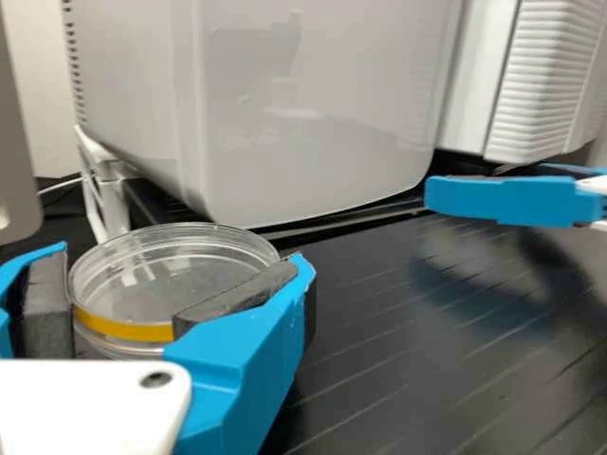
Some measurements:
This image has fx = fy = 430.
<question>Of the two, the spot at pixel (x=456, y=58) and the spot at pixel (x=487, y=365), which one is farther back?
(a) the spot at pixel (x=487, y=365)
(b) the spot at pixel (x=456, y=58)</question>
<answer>b</answer>
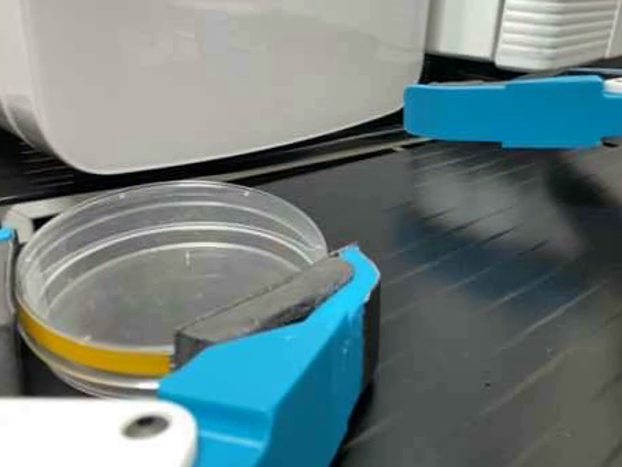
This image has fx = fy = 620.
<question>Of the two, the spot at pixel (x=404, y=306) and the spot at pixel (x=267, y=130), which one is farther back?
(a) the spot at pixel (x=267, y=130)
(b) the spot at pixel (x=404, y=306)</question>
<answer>a</answer>
